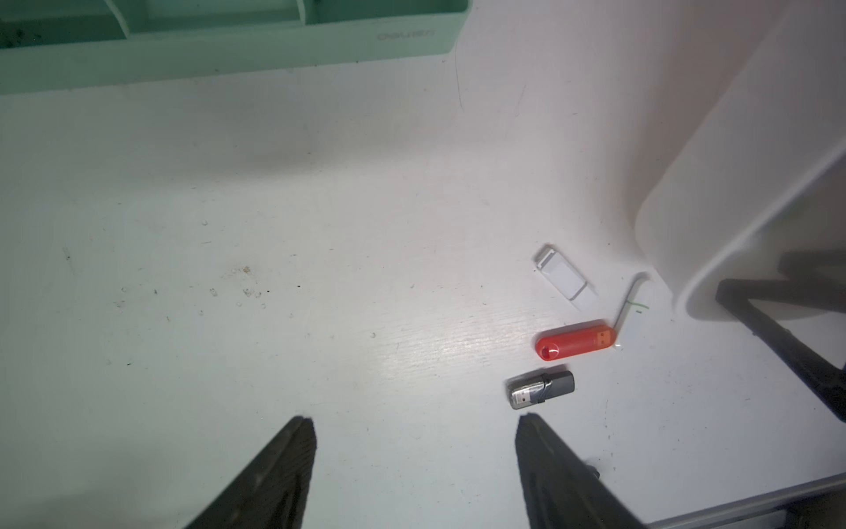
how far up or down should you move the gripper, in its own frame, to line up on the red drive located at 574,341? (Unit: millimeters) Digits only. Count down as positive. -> 70
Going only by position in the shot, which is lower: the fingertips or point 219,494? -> point 219,494
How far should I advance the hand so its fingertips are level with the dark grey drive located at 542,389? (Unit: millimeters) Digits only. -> 107
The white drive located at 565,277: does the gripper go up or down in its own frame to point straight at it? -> down
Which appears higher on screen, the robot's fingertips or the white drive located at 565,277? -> the white drive located at 565,277
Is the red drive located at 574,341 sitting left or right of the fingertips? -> right
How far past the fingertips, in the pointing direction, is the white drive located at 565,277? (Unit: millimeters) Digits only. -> 133
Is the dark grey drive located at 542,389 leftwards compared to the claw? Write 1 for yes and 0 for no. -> 0
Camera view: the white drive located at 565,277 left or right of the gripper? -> right
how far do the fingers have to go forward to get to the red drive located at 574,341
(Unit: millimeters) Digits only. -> 119
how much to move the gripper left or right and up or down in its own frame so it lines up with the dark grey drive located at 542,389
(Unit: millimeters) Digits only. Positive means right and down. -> (98, 106)
